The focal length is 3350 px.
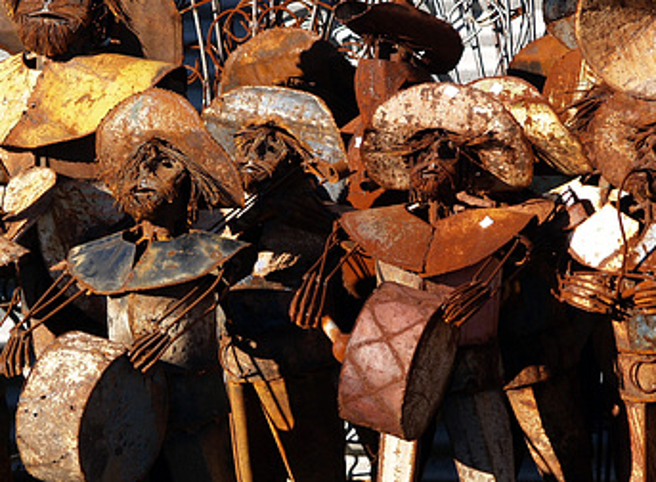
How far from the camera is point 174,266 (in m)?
11.0

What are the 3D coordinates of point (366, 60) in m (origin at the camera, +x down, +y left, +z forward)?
(-0.72, -0.15, 13.30)

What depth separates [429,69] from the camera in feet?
44.4

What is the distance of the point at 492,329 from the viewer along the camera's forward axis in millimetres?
11723

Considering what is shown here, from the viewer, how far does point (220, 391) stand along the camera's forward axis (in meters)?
11.4

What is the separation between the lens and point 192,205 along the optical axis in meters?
11.3

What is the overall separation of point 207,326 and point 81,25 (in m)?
2.09

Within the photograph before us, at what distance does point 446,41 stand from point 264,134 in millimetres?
1222

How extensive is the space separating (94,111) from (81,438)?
2.56 meters

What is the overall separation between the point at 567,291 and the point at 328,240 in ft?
3.17

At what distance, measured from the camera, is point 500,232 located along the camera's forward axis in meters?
11.3

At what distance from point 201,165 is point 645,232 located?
1.61 metres

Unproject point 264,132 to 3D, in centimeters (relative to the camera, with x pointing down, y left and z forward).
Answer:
(-40, 23, 1239)

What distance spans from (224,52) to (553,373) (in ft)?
13.6

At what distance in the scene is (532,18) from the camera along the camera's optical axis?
15.1m

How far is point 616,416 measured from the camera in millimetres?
12754

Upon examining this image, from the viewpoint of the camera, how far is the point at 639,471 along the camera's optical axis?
1170 centimetres

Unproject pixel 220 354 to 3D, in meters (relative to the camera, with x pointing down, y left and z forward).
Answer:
(0.42, 0.40, 12.49)
